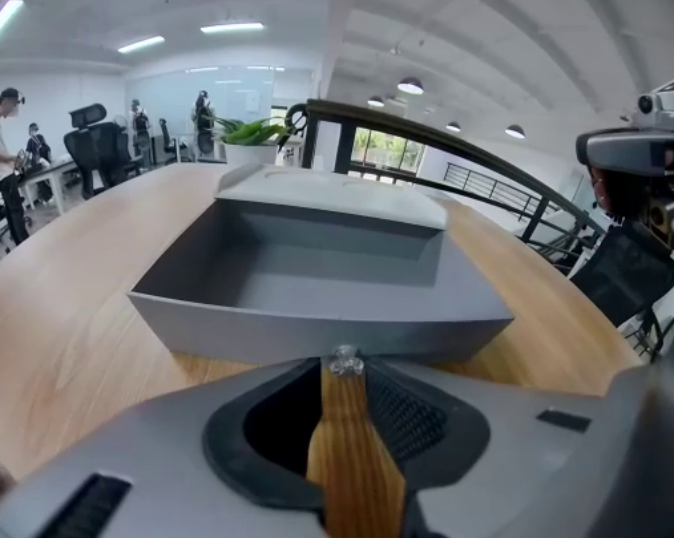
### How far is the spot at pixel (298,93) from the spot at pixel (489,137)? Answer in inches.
219.6

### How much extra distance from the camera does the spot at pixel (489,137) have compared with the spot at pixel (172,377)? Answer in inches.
170.0

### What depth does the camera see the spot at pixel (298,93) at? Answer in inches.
153.8

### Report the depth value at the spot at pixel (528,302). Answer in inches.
9.4

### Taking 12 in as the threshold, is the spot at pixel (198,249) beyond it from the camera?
no

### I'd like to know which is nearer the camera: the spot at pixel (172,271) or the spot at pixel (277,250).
spot at pixel (172,271)

